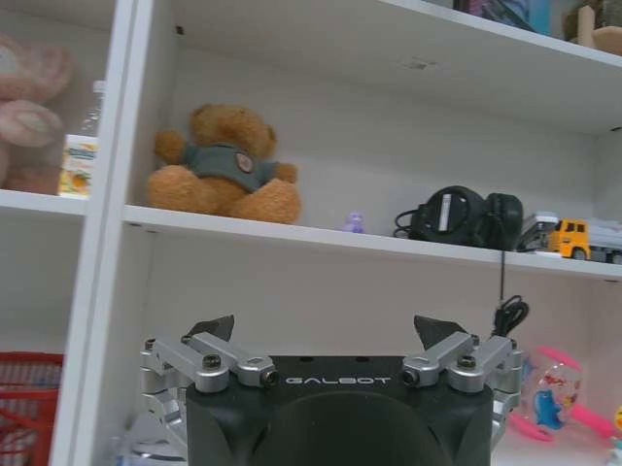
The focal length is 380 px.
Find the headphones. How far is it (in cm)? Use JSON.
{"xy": [457, 216], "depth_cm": 56.7}
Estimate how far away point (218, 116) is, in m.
0.591
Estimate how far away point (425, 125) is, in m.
0.791
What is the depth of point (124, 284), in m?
0.478
